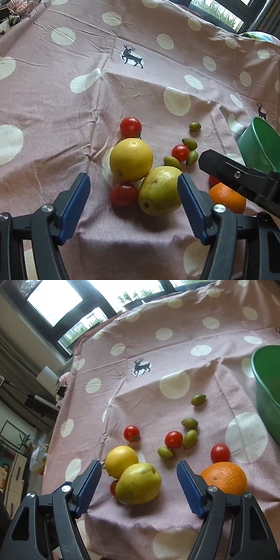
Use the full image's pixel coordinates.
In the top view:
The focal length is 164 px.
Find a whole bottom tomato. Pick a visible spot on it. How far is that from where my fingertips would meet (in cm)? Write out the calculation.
Where the fingertips would meet: at (136, 176), depth ~ 13.1 cm
Whole bottom tomato: at (123, 194), depth ~ 16.8 cm
Ahead = object depth - fingertip depth = 16.8 - 13.1 = 3.7 cm
Right of the fingertips ~ -1.3 cm
Down from the fingertips ~ 3.0 cm
Total distance = sqrt(ahead**2 + right**2 + down**2) = sqrt(3.7**2 + (-1.3)**2 + 3.0**2) = 4.9 cm
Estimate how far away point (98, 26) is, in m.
0.41
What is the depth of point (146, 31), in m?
0.48
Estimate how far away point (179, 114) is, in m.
0.33
